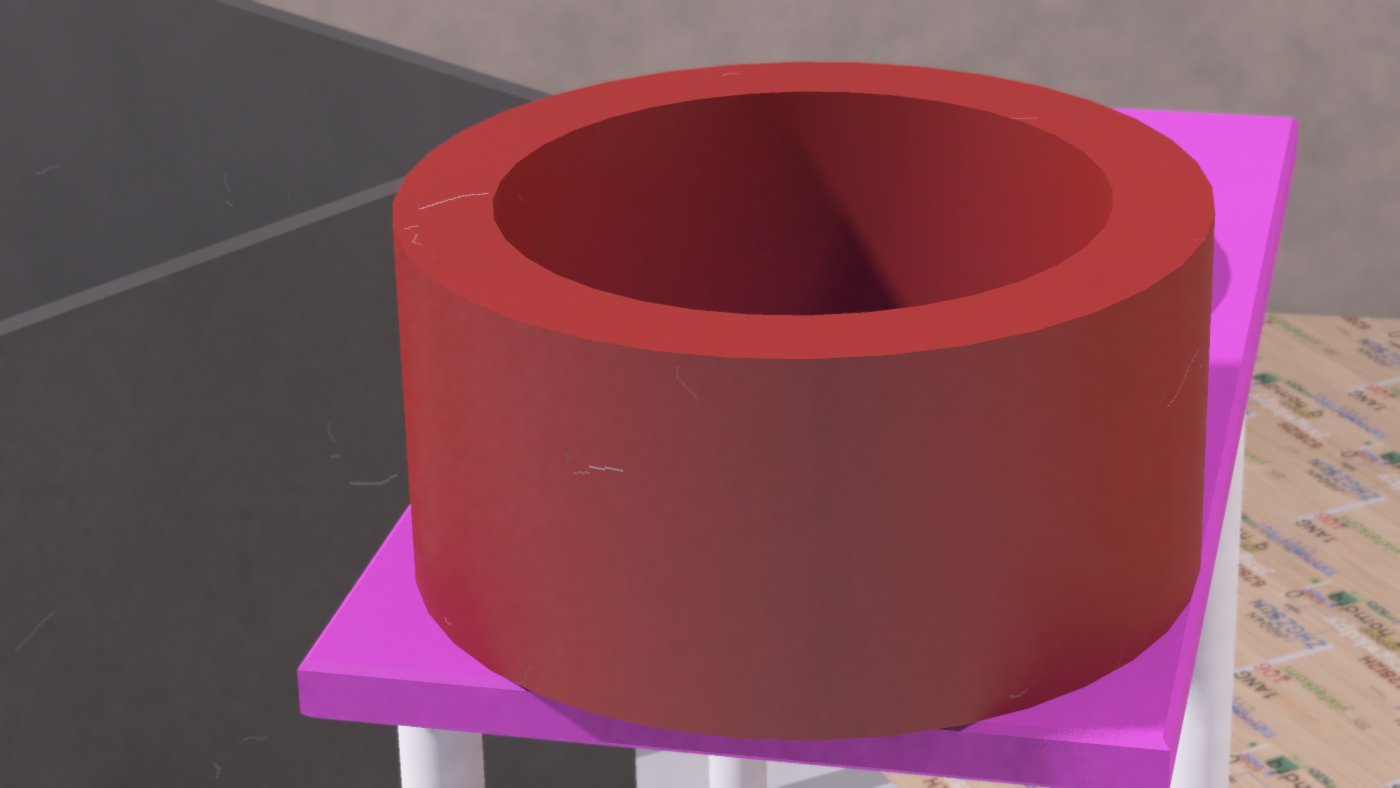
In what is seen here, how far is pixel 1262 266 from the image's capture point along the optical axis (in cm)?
52.8

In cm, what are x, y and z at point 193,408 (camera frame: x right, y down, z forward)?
(-10.5, 0.3, 72.2)

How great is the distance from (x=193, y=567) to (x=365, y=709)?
0.32m

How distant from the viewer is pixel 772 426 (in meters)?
0.38

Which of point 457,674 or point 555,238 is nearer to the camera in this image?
point 457,674

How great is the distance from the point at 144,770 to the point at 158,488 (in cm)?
6.4

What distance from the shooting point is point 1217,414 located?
0.48 metres

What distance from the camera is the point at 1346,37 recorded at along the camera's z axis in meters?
3.10

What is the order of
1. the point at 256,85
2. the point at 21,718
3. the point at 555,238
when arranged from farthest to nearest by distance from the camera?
1. the point at 256,85
2. the point at 21,718
3. the point at 555,238

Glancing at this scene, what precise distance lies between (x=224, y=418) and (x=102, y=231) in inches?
8.97

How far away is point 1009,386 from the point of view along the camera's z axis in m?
0.39

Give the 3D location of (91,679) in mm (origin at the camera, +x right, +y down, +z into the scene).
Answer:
(-126, 59, 722)

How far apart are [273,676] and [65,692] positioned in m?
0.06

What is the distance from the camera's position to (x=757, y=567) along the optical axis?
0.39 meters

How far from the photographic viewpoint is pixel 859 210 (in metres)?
0.47

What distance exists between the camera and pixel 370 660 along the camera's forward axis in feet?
1.38

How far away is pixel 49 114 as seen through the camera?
0.94m

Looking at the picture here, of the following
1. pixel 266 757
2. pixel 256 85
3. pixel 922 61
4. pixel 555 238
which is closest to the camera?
pixel 555 238

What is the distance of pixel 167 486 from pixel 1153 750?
363 millimetres

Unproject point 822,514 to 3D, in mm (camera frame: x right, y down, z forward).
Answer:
(14, 13, 388)

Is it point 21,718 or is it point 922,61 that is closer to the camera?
point 21,718

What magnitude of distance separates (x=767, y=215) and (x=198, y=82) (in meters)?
0.45

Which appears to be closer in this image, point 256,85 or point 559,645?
point 559,645
